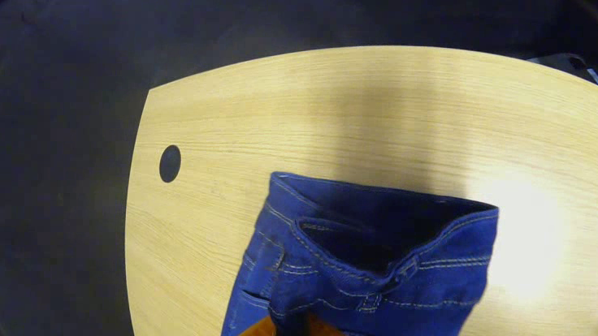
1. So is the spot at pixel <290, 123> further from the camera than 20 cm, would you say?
Yes.
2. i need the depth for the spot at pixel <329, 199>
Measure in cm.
19.4
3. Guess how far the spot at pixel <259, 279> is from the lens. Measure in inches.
8.1
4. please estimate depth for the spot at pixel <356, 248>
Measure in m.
0.171
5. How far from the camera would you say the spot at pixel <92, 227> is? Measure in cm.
29.8
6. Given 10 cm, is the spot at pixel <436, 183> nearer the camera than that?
No.
